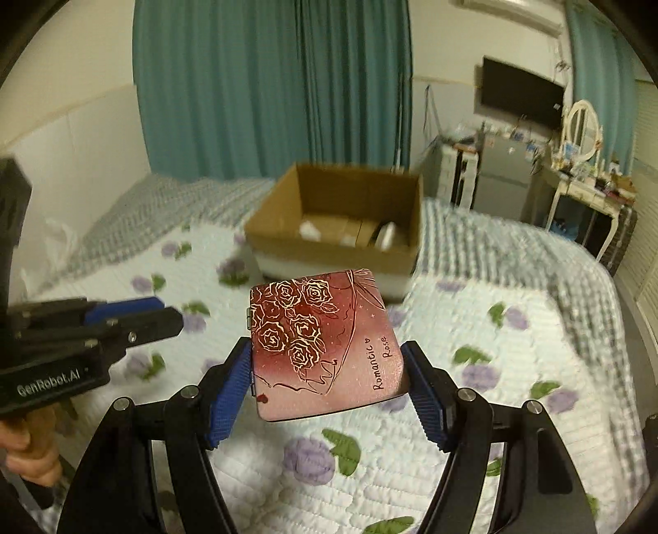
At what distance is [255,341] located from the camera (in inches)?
4.09

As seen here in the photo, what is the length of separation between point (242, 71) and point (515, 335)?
1.759 meters

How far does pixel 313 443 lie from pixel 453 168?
1.724 metres

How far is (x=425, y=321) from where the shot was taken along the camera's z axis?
0.309 meters

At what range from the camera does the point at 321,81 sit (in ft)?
5.691

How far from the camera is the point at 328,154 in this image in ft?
7.150

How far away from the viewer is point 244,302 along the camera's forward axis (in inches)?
13.93

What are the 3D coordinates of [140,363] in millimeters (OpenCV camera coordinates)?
(-237, 110, 241)

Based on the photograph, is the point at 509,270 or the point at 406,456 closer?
the point at 406,456

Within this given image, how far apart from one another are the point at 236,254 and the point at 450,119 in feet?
6.506

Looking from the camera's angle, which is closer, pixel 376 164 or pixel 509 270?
pixel 509 270

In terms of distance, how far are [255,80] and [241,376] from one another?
179.9cm

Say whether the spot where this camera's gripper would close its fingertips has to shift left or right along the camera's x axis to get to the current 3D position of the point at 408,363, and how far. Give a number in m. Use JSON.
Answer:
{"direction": "right", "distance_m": 0.033}

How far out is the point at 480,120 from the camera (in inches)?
56.25

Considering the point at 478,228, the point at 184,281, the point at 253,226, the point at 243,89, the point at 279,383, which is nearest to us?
the point at 279,383

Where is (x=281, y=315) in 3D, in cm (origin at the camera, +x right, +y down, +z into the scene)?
(-2.2, 1.8, 11.5)

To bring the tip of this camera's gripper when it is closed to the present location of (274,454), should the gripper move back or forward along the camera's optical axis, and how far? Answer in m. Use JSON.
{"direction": "forward", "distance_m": 0.054}

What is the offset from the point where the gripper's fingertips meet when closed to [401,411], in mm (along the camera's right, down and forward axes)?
(71, 98, 90)

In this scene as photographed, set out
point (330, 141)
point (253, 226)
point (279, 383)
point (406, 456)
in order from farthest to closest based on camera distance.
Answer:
point (330, 141) > point (253, 226) > point (406, 456) > point (279, 383)

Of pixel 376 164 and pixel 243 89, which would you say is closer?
pixel 243 89

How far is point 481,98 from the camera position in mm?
1291

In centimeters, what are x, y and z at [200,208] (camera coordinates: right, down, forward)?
(-30.6, -16.3, 53.8)

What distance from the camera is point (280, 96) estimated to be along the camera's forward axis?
153.3cm

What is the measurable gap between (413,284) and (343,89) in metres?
2.125

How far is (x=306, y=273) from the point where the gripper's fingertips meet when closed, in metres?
0.214

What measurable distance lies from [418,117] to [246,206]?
1827 mm

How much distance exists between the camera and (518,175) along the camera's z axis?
50.14 inches
